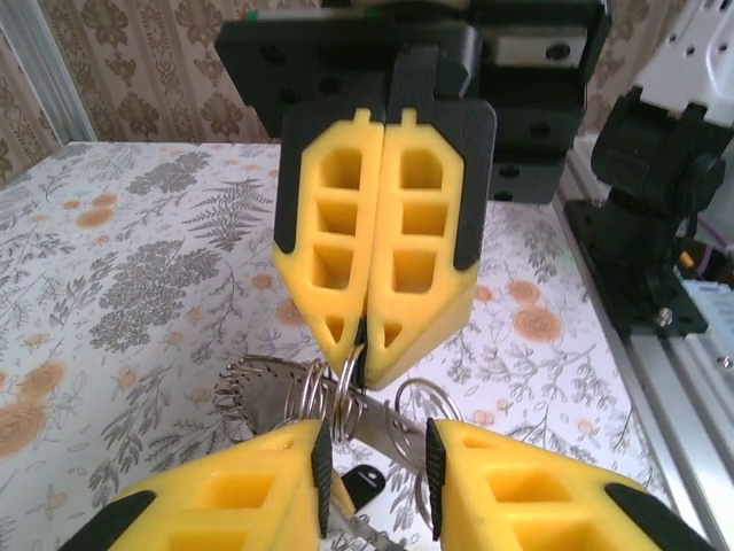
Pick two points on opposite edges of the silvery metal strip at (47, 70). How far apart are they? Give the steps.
Actual span ≈ 5.7 cm
Opposite edges: (29, 80), (65, 62)
Span in the image = sqrt((65 - 29)^2 + (80 - 62)^2) = 40 px
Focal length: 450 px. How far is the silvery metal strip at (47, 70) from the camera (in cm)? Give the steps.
Depth = focal length * actual span / span in the image = 450 * 5.7 / 40 = 64.1 cm
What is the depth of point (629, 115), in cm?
34.5
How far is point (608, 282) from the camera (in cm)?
39.4
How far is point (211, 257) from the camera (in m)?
0.454
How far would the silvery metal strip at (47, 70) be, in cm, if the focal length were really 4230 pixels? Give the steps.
Depth = focal length * actual span / span in the image = 4230 * 5.7 / 40 = 602.8 cm
